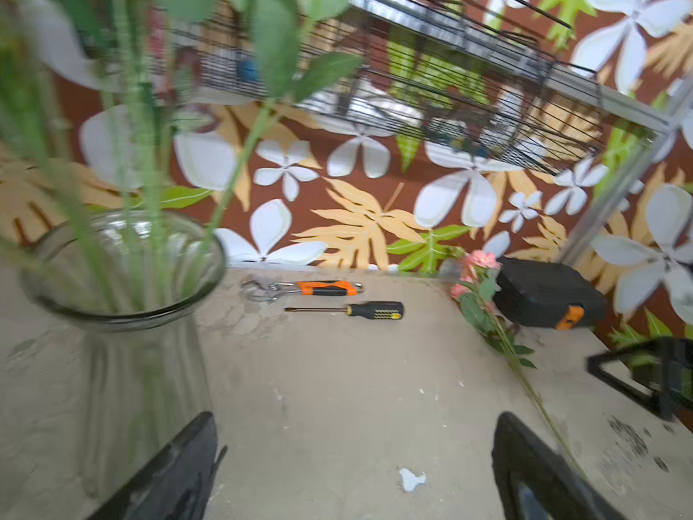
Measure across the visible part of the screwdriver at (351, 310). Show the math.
Real size ≈ 18.5 cm
Opposite edges: (285, 310), (403, 310)
Apparent size = 403 - 285 = 118 px
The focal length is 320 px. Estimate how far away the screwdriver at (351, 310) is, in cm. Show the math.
Distance = focal length × real size / apparent size = 320 × 18.5 / 118 = 50.2 cm
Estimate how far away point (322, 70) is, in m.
0.20
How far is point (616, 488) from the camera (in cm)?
41.3
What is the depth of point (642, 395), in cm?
28.4
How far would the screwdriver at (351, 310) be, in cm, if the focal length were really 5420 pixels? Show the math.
Distance = focal length × real size / apparent size = 5420 × 18.5 / 118 = 849.7 cm
